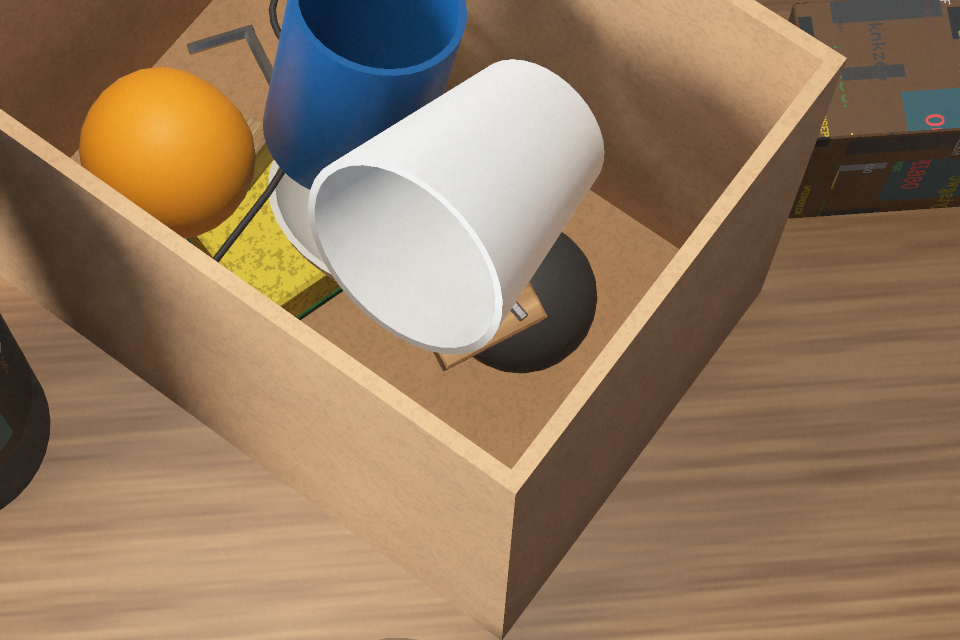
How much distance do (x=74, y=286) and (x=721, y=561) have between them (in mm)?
299

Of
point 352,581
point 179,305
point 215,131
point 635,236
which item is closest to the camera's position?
point 179,305

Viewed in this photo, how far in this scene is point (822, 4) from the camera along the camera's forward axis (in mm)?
887

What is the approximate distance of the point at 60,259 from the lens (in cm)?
81.7

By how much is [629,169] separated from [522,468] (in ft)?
0.863

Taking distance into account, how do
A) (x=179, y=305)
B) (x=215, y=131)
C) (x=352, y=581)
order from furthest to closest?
(x=352, y=581) > (x=215, y=131) > (x=179, y=305)

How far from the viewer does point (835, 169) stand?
894 mm

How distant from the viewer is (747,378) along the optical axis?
0.912 m

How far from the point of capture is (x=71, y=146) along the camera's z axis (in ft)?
3.080

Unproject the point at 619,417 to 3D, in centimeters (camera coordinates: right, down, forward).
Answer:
(5.3, 3.7, 76.9)

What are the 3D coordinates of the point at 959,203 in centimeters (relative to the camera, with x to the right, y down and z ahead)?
(22.1, -5.4, 94.0)

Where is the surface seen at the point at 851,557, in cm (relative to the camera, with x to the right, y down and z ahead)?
(16.1, 10.3, 88.3)

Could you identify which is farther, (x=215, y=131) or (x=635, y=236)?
(x=635, y=236)

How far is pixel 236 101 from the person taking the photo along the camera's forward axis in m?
0.957

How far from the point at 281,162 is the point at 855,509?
0.293 m

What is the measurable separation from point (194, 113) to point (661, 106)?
18.9cm

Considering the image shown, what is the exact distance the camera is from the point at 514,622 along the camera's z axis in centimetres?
86.8

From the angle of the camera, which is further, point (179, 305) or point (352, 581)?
point (352, 581)

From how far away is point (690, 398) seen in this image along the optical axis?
2.981ft

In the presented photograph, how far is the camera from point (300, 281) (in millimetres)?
889

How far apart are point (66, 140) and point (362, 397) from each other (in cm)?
30.5

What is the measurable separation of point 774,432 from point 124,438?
0.943ft
